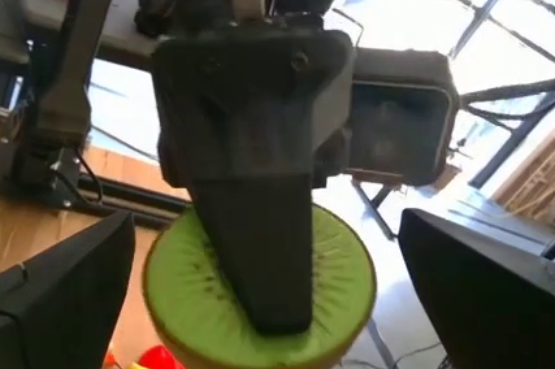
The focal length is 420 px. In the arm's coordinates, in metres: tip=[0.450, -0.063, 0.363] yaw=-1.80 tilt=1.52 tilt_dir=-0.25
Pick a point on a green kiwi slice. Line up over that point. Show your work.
Green kiwi slice: pixel (196, 313)
Going straight down, the gripper lands at: (276, 223)
Gap right in the image: about -0.014 m
Gap up in the image: about -0.024 m
Image right, in the arm's axes = (cos(yaw), sin(yaw)) = (cos(-1.80), sin(-1.80)) = (-0.227, -0.974)
Image up, in the arm's axes = (-sin(yaw), cos(yaw)) = (0.974, -0.227)
Move = gap right * image right + gap up * image up = -0.014 * (-0.227, -0.974) + (-0.024) * (0.974, -0.227) = (-0.020, 0.019) m
Target = tip + move = (0.450, -0.063) + (-0.020, 0.019) = (0.430, -0.044) m
Distance to move = sqrt((-0.020)^2 + 0.019^2) = 0.028 m
Lined up before the move (within 0.02 m)? 0.028 >= 0.02, so no
